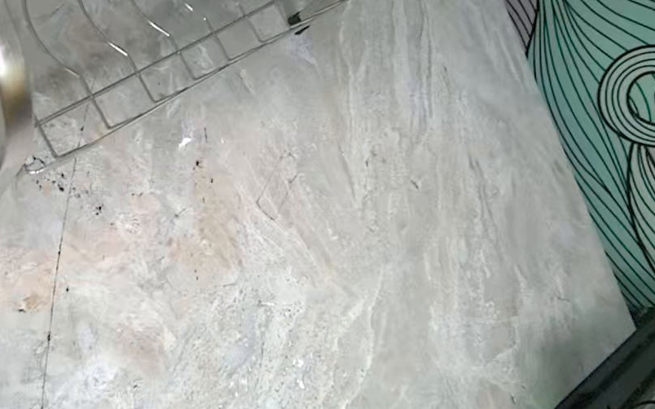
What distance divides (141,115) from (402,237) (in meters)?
0.252

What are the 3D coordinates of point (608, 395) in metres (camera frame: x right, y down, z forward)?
(0.259, 0.170, 0.658)

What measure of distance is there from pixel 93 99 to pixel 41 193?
0.219 ft

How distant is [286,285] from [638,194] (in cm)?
56.4

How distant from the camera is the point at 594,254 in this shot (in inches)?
28.99

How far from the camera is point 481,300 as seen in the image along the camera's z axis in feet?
1.820

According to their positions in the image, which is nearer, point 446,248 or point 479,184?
point 446,248

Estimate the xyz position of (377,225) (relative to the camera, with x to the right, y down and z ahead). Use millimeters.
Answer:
(34, 14, 480)

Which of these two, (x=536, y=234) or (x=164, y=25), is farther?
(x=536, y=234)

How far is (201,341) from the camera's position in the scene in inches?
13.18

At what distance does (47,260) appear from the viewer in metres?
0.274

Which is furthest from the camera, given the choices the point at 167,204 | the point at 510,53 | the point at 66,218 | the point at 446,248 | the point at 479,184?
the point at 510,53

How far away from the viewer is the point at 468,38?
2.198 ft

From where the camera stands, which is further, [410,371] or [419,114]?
[419,114]

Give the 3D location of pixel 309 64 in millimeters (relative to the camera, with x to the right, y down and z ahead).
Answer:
(-18, -109, 466)

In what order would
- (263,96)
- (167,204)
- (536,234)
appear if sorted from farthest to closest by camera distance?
(536,234)
(263,96)
(167,204)

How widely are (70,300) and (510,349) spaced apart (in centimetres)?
41.5

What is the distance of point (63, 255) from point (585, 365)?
0.547 m

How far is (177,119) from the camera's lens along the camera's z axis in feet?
1.170

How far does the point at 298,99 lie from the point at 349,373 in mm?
194

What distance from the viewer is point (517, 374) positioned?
56.6cm

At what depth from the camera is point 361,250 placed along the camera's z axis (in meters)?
0.458

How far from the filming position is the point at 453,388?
0.496m
